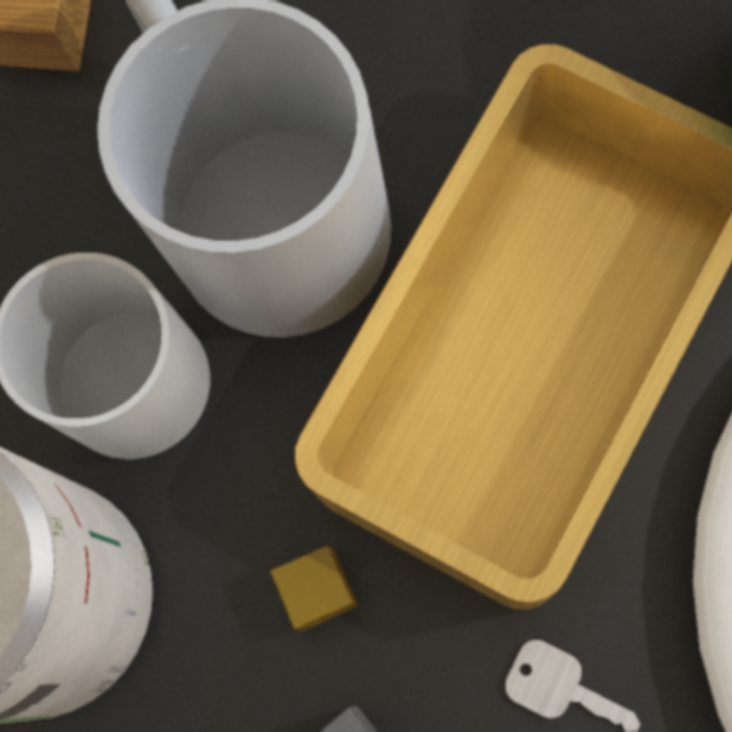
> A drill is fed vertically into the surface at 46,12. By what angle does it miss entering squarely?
About 1°
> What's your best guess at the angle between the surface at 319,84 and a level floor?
About 90°
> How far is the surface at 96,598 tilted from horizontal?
About 90°
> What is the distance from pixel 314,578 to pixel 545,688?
About 0.078 m
